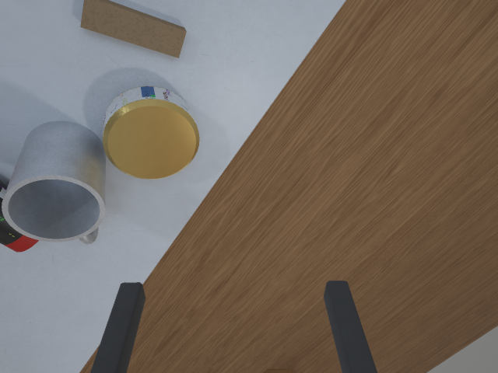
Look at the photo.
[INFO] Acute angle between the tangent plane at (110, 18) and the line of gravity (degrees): 90
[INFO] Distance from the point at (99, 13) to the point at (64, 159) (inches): 4.4
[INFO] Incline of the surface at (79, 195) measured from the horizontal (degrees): 89
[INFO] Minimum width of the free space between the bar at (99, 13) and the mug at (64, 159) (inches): 3.4
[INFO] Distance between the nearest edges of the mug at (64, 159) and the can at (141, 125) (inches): 0.2
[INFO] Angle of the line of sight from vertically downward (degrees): 43
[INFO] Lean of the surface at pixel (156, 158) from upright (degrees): 90
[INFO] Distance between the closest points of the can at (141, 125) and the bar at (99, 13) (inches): 1.3
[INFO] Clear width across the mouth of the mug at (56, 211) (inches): 2.5
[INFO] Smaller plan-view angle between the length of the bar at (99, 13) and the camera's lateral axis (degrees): 24
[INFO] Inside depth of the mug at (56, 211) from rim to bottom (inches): 3.1
